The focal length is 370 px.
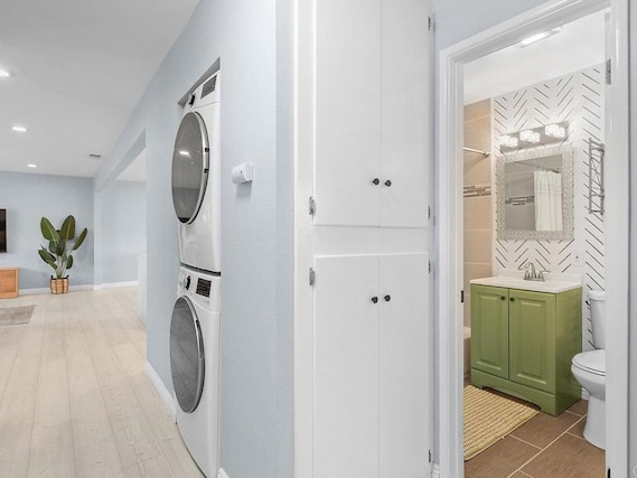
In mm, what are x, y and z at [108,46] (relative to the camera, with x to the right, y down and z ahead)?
(-1398, -1282, 2528)

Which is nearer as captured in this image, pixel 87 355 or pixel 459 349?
pixel 459 349

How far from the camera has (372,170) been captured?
1.50 metres

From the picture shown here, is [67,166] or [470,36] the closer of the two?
[470,36]

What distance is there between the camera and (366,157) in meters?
1.48

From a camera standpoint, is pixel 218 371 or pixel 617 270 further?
pixel 218 371

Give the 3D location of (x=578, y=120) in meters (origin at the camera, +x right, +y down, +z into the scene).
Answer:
(1.99, -0.91, 2.80)

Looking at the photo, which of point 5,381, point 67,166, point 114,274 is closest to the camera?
point 5,381

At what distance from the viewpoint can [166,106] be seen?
8.67 feet

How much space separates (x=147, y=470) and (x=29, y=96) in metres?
3.38

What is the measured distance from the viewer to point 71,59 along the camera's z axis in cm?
273

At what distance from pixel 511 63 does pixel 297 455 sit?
289 centimetres

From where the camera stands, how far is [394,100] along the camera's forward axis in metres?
1.59

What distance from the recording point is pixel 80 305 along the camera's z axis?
21.4 ft

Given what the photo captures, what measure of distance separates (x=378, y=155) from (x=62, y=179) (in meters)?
8.80

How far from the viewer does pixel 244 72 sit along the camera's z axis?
155 cm

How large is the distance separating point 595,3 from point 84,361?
4.39 meters

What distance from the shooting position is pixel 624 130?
3.71 feet

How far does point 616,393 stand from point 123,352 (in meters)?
4.00

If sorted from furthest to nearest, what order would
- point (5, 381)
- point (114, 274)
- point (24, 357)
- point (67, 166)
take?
point (114, 274) > point (67, 166) > point (24, 357) > point (5, 381)

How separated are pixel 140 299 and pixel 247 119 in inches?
169

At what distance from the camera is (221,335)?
1771mm

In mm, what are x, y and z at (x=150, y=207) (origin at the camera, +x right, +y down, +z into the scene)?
(-1346, -252, 3043)
